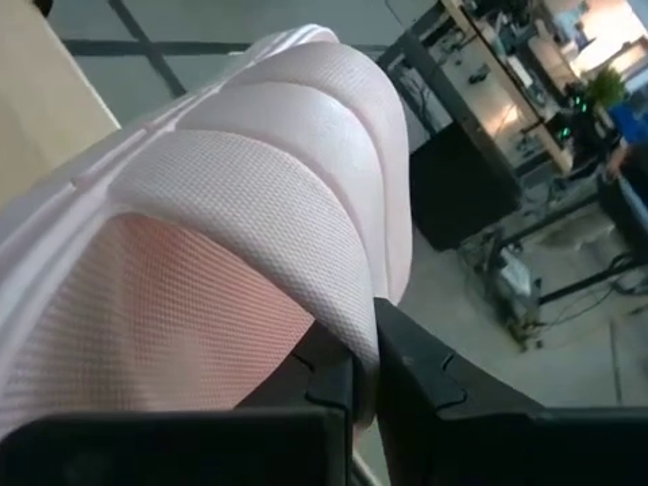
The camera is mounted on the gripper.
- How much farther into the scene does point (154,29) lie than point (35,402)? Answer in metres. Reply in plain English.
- Roughly 1.82 meters farther from the camera.
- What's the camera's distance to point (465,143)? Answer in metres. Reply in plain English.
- I'd say 2.29 meters.
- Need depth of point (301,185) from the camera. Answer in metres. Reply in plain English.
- I'd say 0.09 meters.
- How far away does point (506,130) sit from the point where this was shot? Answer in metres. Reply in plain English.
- That's 2.73 meters.
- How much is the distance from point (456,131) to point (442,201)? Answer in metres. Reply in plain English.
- Around 0.39 meters.
